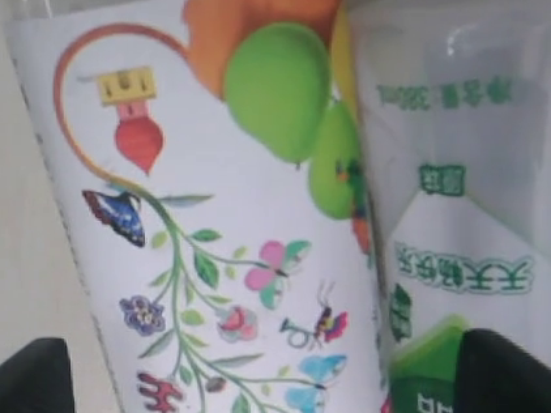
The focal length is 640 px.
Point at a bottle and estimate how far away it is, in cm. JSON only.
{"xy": [178, 41], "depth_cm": 10.1}
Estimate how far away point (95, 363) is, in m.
0.195
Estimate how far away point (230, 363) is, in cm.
12.2
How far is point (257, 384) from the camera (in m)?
0.124
